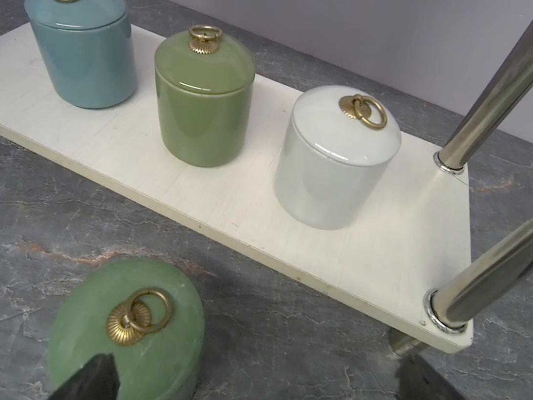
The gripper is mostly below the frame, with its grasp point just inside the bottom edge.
Q: Let me know if the green canister seen at 203,60 or the pale blue canister seen at 76,11 is nearer to the fingertips. Answer in JSON.
A: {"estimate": "green canister"}
Q: What's the remaining forward stroke to the white tea canister seen at 343,131? Report lengths in cm. Answer in JSON.
A: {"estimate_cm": 13.8}
Q: To get the tool pointing straight at the white tea canister seen at 343,131, which way do I go and by how much? Report lengths in cm. Answer in JSON. Count left and down as positive.
A: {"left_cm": -5.5, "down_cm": -2.6}
